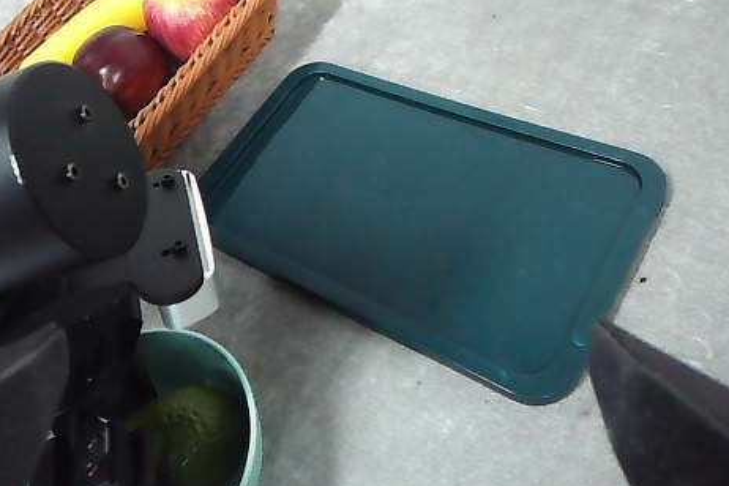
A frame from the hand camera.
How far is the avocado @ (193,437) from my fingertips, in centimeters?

22.6cm

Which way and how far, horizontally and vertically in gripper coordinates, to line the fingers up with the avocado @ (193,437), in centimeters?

Left by 6.1cm, then down by 15.5cm

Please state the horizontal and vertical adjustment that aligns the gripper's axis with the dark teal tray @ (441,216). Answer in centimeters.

Right by 6.8cm, then down by 10.4cm

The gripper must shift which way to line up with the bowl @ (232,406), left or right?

Left

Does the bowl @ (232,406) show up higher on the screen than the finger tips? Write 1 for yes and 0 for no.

0

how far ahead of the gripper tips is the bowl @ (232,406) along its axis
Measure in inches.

6.8in

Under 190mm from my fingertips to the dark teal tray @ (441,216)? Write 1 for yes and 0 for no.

0

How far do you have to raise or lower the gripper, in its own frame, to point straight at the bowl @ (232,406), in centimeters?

Down by 15.5cm

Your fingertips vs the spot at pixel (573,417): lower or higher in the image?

Higher

